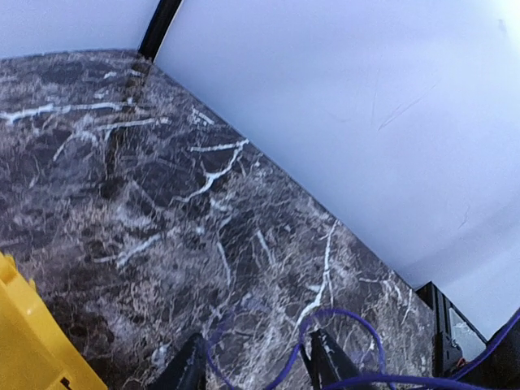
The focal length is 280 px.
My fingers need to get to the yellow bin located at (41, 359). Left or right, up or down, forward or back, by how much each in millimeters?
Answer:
Left: 123 mm / down: 41 mm / back: 3 mm
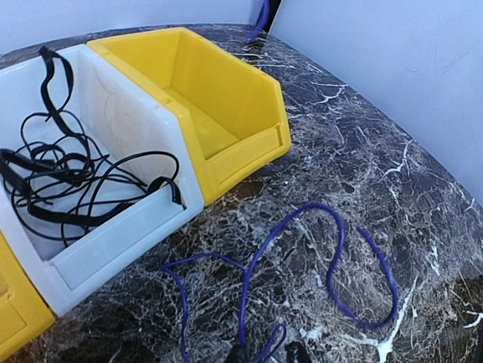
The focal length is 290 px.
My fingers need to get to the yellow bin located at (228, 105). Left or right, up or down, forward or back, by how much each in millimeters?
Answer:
Left: 38 mm / up: 63 mm / forward: 238 mm
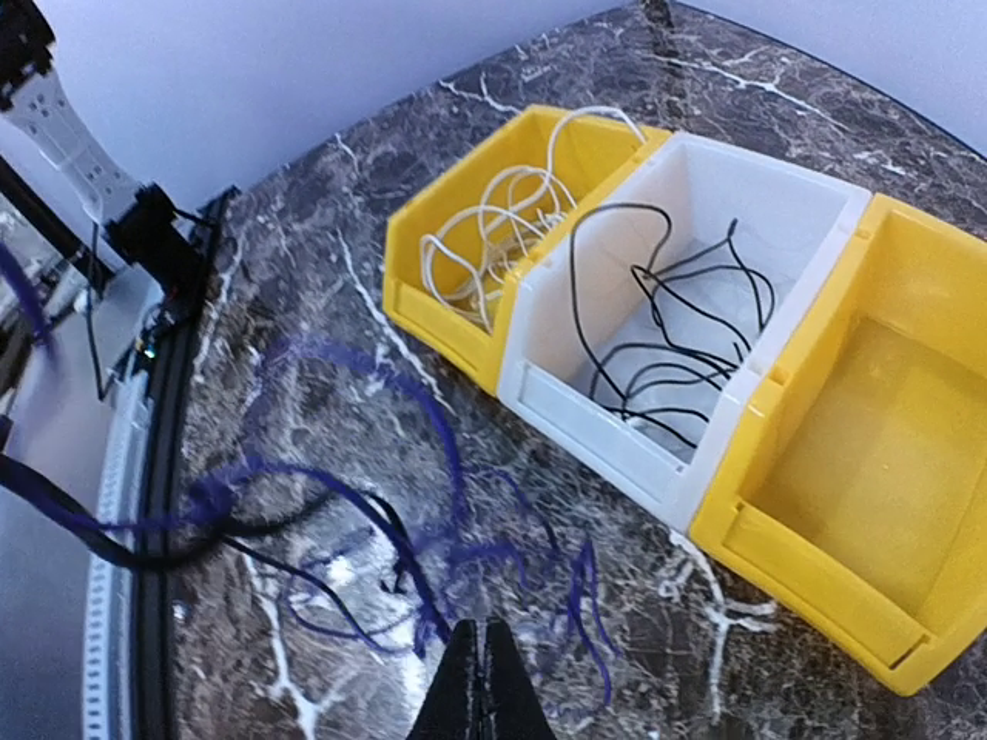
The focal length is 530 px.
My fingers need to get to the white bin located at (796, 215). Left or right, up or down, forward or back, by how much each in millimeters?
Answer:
Right: 166 mm / up: 60 mm / forward: 187 mm
